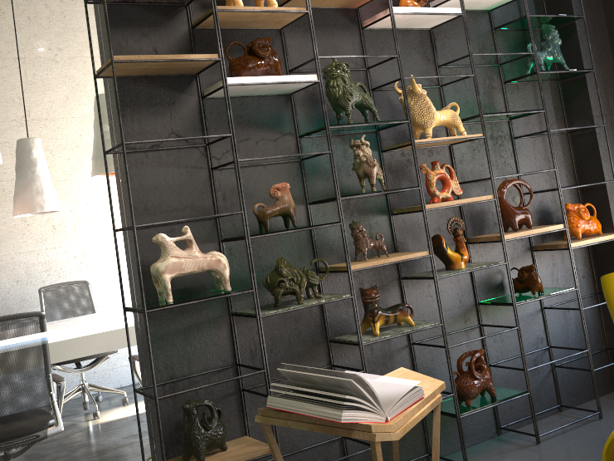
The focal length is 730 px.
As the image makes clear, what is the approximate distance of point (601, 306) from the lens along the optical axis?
4.72 meters

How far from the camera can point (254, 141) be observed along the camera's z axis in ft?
11.5

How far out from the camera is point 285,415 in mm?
2862

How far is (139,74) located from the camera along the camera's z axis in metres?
3.19

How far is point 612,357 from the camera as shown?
472 centimetres

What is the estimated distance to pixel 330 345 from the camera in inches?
144

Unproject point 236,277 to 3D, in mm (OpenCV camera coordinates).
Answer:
(-328, 217, 3413)

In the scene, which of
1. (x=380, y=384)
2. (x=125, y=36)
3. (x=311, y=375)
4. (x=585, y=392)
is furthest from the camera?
(x=585, y=392)

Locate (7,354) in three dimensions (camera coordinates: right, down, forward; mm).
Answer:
(-1195, 493, 2935)

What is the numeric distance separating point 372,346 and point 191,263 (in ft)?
3.83

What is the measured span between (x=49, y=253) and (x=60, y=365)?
0.46m

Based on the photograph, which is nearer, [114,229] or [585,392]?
[114,229]

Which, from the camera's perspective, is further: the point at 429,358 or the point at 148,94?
the point at 429,358

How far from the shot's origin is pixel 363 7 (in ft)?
12.8

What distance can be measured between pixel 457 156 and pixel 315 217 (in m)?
1.03

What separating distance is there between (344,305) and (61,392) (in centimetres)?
140

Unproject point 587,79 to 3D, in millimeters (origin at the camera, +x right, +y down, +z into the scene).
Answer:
(1729, -932, 4551)

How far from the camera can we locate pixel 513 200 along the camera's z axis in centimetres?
439

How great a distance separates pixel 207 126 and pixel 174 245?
0.62m

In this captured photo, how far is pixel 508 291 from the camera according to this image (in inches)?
170

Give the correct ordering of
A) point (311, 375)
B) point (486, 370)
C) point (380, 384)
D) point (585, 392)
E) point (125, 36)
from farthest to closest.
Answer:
point (585, 392)
point (486, 370)
point (125, 36)
point (380, 384)
point (311, 375)

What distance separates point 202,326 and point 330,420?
2.73 ft

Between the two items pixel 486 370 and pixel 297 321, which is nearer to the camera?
pixel 297 321
